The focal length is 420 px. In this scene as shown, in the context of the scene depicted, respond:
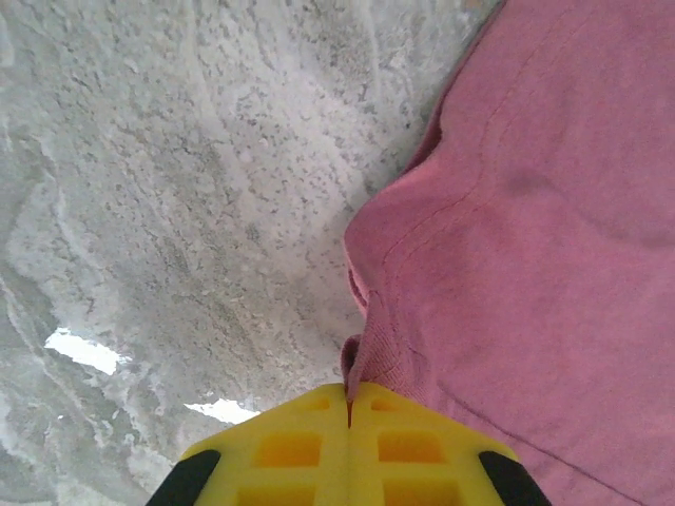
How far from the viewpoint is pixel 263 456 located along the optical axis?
0.225 ft

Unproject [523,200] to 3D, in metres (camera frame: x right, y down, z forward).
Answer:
(0.052, -0.015, 0.118)

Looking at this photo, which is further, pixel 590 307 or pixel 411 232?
pixel 590 307

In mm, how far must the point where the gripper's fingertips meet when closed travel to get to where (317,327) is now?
27

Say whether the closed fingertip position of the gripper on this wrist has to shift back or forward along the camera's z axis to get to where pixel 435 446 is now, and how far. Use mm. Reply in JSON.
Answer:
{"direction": "back", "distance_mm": 25}

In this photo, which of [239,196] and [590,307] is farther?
[590,307]

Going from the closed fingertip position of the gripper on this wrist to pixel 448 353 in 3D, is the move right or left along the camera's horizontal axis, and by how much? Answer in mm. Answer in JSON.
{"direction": "right", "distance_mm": 31}

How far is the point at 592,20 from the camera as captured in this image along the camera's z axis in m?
0.115

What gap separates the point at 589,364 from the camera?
0.466 ft

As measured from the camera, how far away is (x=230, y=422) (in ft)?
0.367

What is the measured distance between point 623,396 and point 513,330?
0.199 ft

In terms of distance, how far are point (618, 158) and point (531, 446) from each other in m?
0.101

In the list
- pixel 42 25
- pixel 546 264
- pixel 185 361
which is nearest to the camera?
pixel 42 25

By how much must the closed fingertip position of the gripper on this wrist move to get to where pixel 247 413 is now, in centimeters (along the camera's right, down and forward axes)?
(-2.7, 0.9, 2.0)

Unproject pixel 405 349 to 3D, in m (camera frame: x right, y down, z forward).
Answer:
(0.018, 0.027, 0.116)

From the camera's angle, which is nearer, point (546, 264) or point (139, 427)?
point (139, 427)

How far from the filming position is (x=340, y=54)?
0.331 feet

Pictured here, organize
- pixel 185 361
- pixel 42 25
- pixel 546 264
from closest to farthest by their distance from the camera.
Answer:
1. pixel 42 25
2. pixel 185 361
3. pixel 546 264

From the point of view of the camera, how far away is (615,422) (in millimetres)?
152

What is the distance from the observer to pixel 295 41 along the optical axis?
98mm

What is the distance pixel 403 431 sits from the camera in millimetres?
70

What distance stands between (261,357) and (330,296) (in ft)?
0.081

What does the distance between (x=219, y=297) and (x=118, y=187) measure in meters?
0.035

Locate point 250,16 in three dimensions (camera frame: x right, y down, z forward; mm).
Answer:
(-21, -54, 94)

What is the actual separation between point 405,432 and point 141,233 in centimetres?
7.3

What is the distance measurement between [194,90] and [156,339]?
61 mm

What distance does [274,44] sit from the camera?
9.7 centimetres
